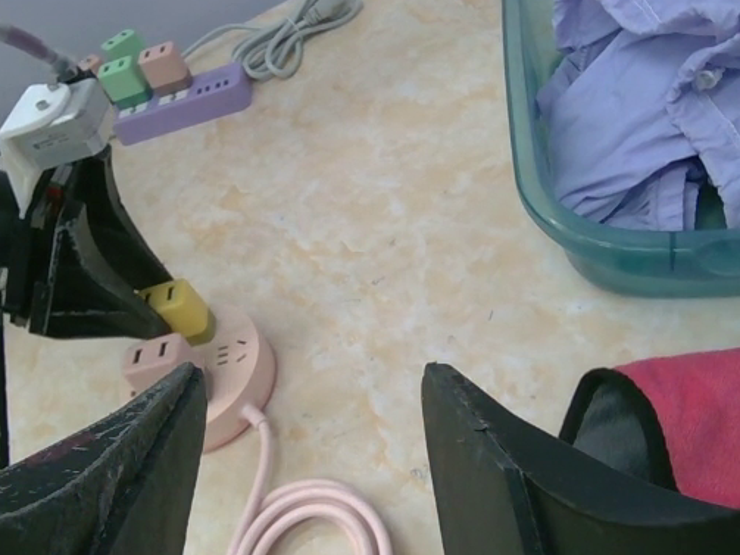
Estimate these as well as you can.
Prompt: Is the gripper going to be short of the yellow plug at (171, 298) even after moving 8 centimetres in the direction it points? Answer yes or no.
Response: Yes.

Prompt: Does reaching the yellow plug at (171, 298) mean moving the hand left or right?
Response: Left.

